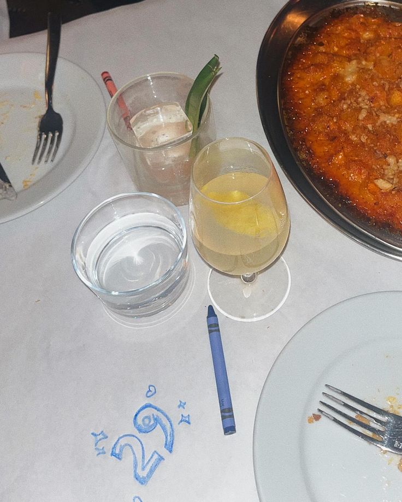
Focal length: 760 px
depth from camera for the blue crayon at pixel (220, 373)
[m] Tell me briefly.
0.495 m from the camera.
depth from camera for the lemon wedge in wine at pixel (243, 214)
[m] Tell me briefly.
0.462 m from the camera.
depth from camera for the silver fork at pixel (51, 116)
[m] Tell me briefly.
0.648 m from the camera.
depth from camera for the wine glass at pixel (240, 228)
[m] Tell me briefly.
0.467 m from the camera.
